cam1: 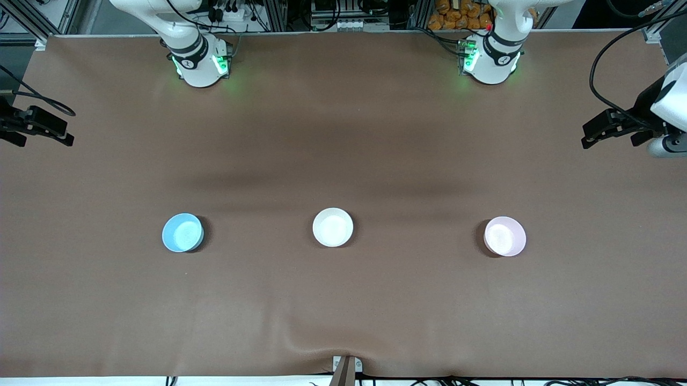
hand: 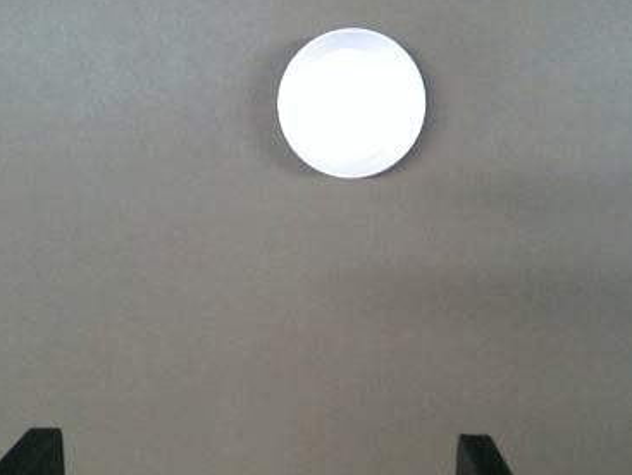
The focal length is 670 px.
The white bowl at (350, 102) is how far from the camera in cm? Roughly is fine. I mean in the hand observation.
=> 56 centimeters.
